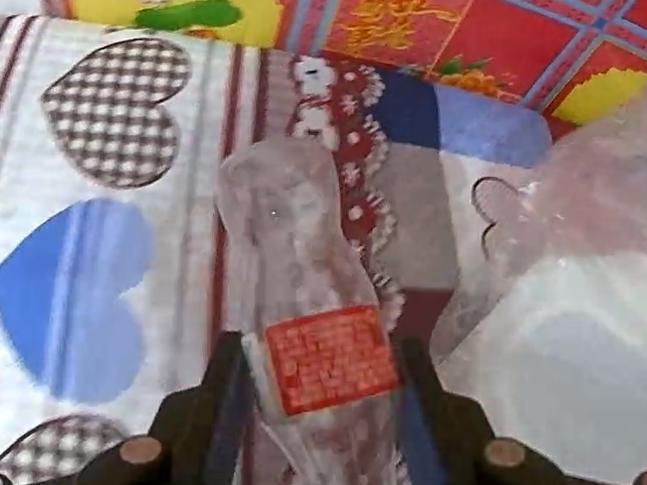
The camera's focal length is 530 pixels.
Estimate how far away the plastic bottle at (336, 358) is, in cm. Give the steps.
True size ≈ 3.0 cm
Edge pixels: (253, 378), (388, 346)
Size in the image = √((388 − 253)² + (378 − 346)²) = 139 px
Depth = focal length × true size / size in the image = 530 × 3.0 / 139 = 11.4 cm
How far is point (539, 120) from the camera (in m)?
0.30
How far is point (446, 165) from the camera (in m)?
0.27
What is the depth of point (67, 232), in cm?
20.8
